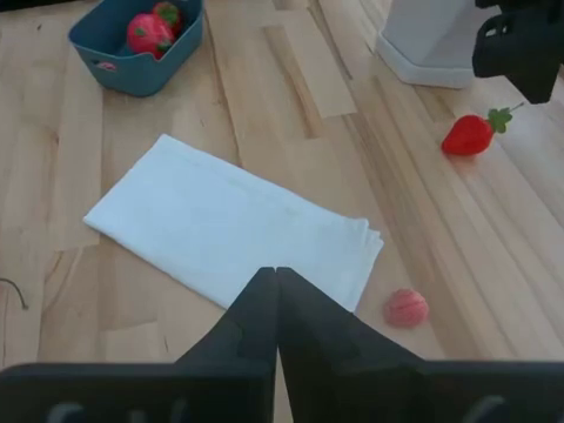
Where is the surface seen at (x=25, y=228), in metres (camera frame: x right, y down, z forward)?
(-0.233, 0.016, 0.323)

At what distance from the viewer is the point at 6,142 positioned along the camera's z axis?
378 mm

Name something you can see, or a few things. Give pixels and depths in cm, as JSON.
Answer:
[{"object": "white panel", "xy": [233, 222], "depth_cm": 32.9}]

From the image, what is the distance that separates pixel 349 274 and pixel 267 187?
106 millimetres

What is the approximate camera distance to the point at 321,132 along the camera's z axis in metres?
0.398

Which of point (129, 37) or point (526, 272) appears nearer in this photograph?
point (526, 272)

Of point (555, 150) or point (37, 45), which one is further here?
point (37, 45)

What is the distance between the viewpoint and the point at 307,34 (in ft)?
1.601

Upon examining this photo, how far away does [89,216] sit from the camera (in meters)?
0.326

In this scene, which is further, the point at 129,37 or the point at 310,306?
the point at 129,37

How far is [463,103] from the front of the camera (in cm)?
42.9

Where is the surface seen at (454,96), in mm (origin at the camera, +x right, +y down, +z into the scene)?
(186, -124, 434)

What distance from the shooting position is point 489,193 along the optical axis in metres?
0.365

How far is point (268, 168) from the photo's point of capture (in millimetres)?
370

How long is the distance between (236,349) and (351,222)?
274 millimetres

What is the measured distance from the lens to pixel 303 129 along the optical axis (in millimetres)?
400

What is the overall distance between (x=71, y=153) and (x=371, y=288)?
1.041ft

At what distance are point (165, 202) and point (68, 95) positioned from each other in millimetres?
205
